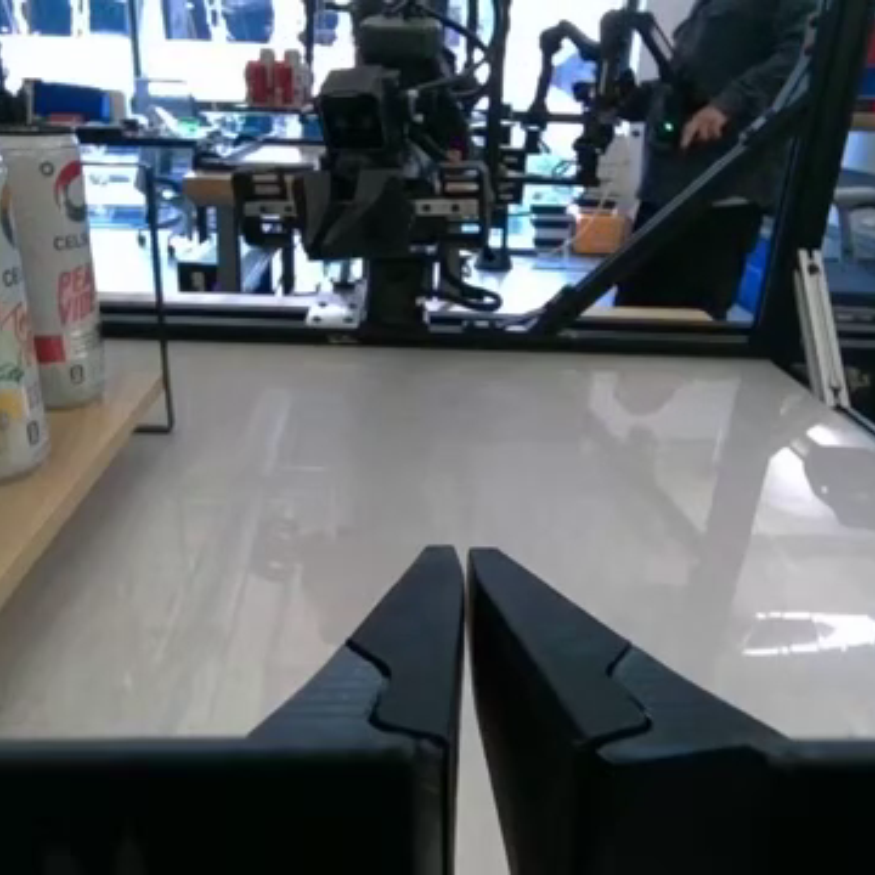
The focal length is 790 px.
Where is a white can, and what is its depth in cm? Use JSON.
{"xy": [37, 147], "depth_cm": 39.4}
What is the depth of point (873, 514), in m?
0.507
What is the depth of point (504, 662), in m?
0.082
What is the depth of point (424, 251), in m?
0.687
